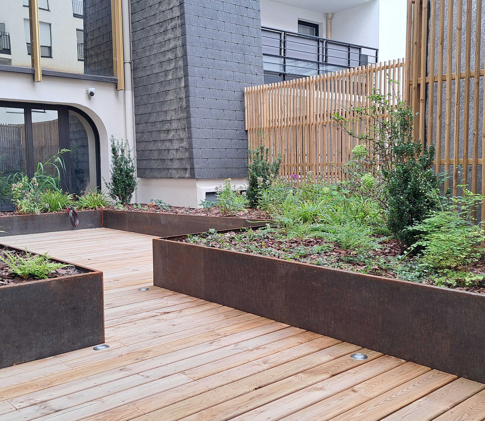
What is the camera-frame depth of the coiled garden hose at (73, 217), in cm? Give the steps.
Edges: (70, 205), (76, 227)
True size across the view ~ 37.4 cm
Size in pixels = sqrt((76 - 70)**2 + (227 - 205)**2) = 23 px
Focal length ~ 480 px
Distance from the camera = focal length * true size / size in pixels = 480 * 37.4 / 23 = 780.5 cm
